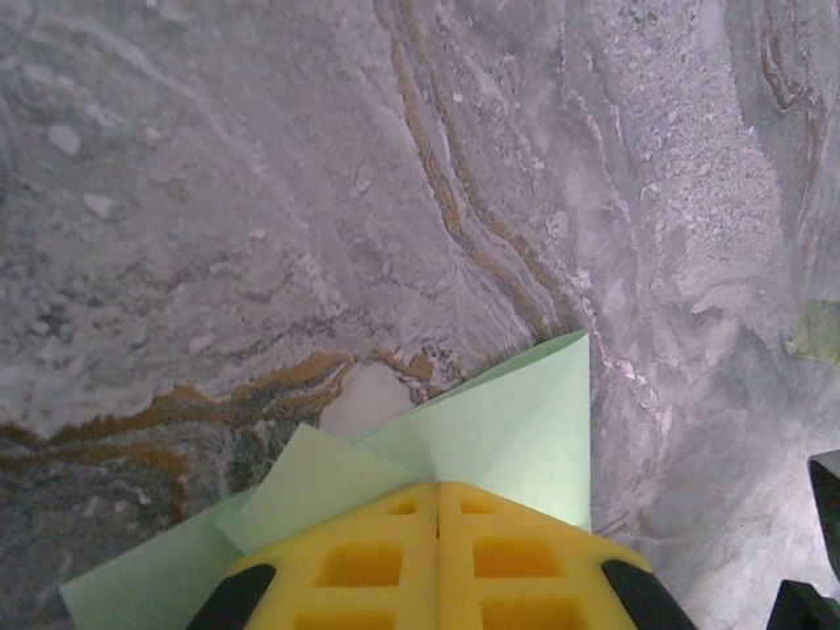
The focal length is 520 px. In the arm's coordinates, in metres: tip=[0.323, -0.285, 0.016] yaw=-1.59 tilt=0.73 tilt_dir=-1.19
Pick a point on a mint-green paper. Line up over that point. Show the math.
Mint-green paper: pixel (505, 433)
Where the gripper would land: (427, 505)
Offset right in the image ~ 0.019 m
Offset up in the image ~ 0.009 m
Image right, in the arm's axes = (cos(yaw), sin(yaw)) = (cos(-1.59), sin(-1.59)) = (-0.019, -1.000)
Image up, in the arm's axes = (-sin(yaw), cos(yaw)) = (1.000, -0.019)
Move = offset right * image right + offset up * image up = 0.019 * (-0.019, -1.000) + 0.009 * (1.000, -0.019) = (0.009, -0.019) m
Target = tip + move = (0.323, -0.285) + (0.009, -0.019) = (0.332, -0.304) m
Length of the move = sqrt(0.009**2 + (-0.019)**2) = 0.021 m
Lined up to begin with (within 0.02 m)? 0.021 >= 0.02, so no
